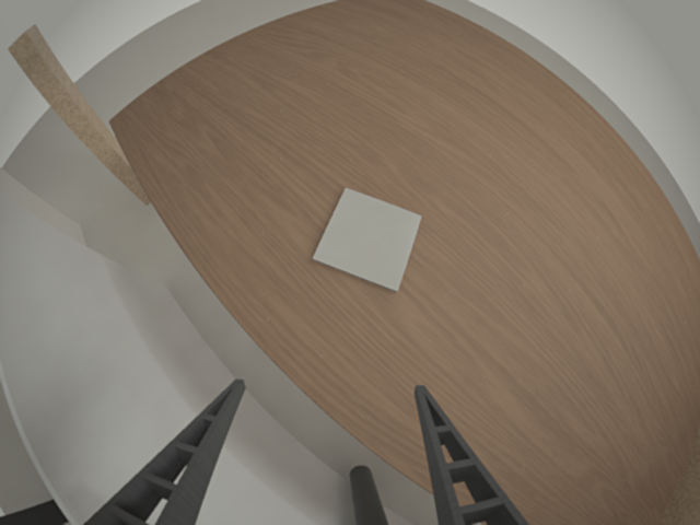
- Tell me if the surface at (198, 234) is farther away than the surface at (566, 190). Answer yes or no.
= No.
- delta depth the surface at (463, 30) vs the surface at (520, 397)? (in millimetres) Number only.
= 301
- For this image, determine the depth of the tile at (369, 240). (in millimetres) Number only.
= 339
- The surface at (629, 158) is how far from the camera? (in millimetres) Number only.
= 488
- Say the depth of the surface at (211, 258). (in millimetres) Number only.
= 327
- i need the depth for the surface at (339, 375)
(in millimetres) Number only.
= 293
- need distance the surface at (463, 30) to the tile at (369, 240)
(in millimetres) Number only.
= 814
